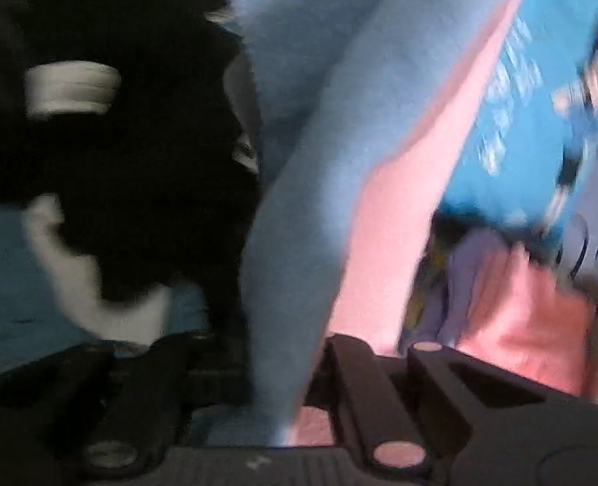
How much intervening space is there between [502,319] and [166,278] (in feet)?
0.880

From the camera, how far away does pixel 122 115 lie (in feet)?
0.819

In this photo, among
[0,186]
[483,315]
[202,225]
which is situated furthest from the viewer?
[483,315]

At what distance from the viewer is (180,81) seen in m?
0.265

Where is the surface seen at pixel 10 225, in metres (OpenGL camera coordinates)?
(-0.153, 0.007, -0.233)

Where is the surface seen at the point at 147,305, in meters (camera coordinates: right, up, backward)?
(-0.079, -0.034, -0.251)

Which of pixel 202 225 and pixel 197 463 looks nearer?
pixel 197 463

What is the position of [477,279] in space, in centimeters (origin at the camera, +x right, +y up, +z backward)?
(15.5, -3.4, -41.4)

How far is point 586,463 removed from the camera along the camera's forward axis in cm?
5.6

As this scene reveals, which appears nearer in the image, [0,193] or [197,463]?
[197,463]

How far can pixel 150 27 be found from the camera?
0.252 meters

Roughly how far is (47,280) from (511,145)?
0.434 m

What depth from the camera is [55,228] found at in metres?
0.240

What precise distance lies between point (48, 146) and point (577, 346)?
1.399 feet

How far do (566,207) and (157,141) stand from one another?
0.493 metres

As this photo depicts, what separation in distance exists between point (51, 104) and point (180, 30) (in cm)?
8.7

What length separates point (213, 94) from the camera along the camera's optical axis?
27.8 centimetres

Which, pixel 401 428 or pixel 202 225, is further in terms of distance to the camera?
pixel 202 225

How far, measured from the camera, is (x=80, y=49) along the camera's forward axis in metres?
0.235

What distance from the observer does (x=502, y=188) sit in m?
0.492

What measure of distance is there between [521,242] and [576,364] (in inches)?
8.41

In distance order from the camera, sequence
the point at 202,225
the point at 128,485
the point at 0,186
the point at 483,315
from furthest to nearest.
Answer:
the point at 483,315
the point at 202,225
the point at 0,186
the point at 128,485

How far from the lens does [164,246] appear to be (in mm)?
266
